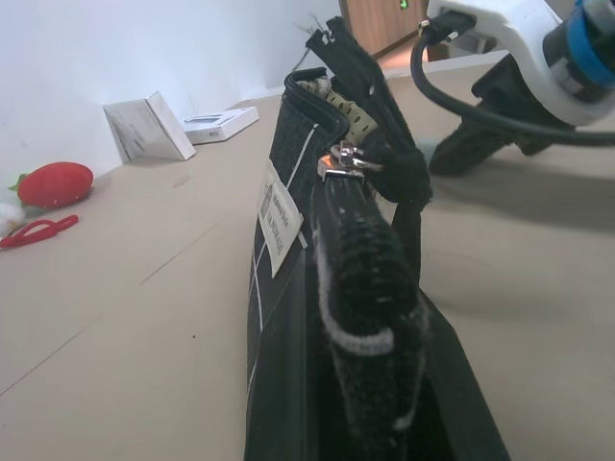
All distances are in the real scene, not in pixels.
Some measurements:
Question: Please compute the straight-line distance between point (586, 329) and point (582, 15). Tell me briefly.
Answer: Point (586, 329) and point (582, 15) sit about 14.9 centimeters from each other.

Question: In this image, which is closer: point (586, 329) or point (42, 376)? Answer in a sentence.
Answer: The nearer to the camera, of point (586, 329) and point (42, 376), is point (586, 329).

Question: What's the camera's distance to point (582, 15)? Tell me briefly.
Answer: Along the camera's viewing axis, point (582, 15) is 18.0 centimeters out.

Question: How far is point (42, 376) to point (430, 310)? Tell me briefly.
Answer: The distance of point (42, 376) from point (430, 310) is about 24.0 centimeters.

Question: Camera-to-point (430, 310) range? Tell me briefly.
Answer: The camera sees point (430, 310) at a depth of 7.1 centimeters.

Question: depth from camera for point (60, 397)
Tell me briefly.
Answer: Point (60, 397) has a depth from the camera of 20.0 centimeters.

